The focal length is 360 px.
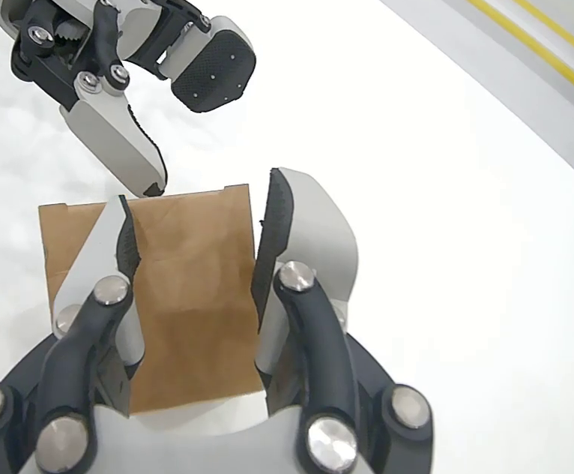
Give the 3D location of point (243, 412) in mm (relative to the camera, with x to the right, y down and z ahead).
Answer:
(-28, 103, 225)

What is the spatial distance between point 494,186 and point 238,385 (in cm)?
30.5

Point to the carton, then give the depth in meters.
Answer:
(193, 304), 0.137 meters

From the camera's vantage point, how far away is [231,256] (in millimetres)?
141

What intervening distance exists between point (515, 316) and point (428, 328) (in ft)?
0.25

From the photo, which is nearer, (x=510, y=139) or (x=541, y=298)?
(x=541, y=298)

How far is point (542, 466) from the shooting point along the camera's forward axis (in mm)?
267

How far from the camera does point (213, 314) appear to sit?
5.48 inches

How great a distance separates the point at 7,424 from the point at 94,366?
17mm

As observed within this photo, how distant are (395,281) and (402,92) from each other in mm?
198

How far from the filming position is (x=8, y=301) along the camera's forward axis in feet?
0.67

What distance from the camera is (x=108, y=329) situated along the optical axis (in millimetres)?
75

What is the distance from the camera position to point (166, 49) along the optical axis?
7.78 inches

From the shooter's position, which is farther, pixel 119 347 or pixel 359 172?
pixel 359 172

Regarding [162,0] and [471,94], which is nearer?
[162,0]

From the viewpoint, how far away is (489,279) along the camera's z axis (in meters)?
0.31

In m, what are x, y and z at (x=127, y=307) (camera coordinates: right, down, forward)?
(-0.037, 0.017, 0.080)

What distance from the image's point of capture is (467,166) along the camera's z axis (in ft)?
1.17
